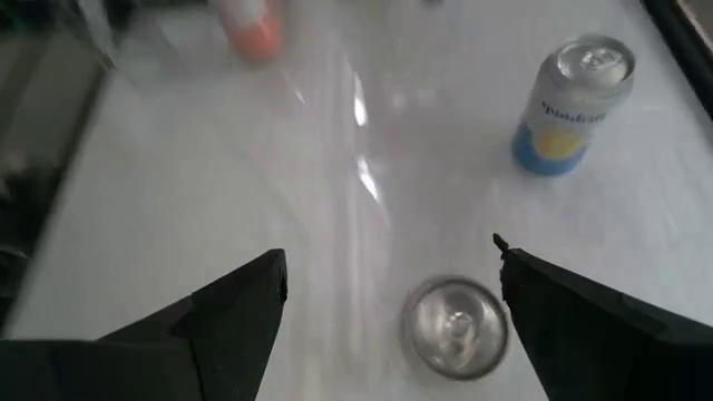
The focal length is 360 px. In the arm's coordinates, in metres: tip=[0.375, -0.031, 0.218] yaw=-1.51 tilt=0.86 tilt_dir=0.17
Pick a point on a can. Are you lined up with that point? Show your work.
Can: pixel (585, 76)
Where the gripper would land if lowered straight down: (410, 349)
Error right in the picture ~ 0.144 m
Error up in the picture ~ 0.176 m
Picture right, in the arm's axes = (cos(yaw), sin(yaw)) = (cos(-1.51), sin(-1.51)) = (0.061, -0.998)
Picture up, in the arm's axes = (-sin(yaw), cos(yaw)) = (0.998, 0.061)
Move = error right * picture right + error up * picture up = 0.144 * (0.061, -0.998) + 0.176 * (0.998, 0.061) = (0.184, -0.133) m
New position = tip + move = (0.375, -0.031) + (0.184, -0.133) = (0.559, -0.164) m
Length of the move = sqrt(0.184**2 + (-0.133)**2) = 0.227 m
Lined up (within 0.02 m)? 0.227 >= 0.02, so no
